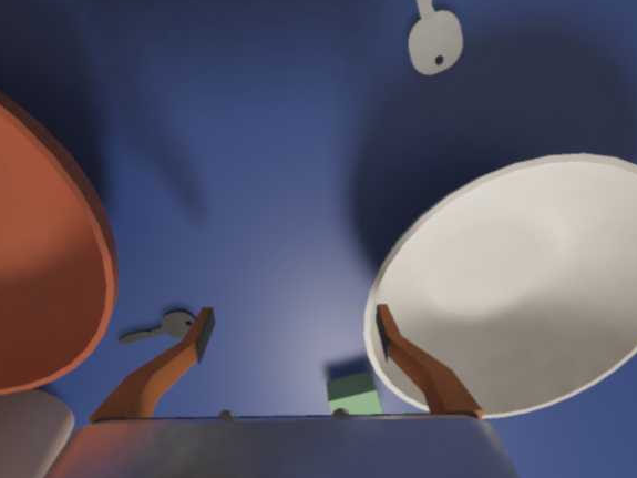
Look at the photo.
Camera-to-block located at (355, 394) range?
Answer:
22.6 cm.
At what distance from the camera does the bowl located at (528, 281) appear?
Answer:
20.9 cm.
How much more distant from the viewpoint is the key located at (170, 326) than the spot at (583, 54)?
Answer:
4.9 cm.
Ranking the spot at (582, 182) and the cup located at (10, 448) by distance from the camera, which comes out farther?
Answer:
The cup located at (10, 448).
What distance is the spot at (288, 364) from the camera at?
Answer:
23.2 cm.
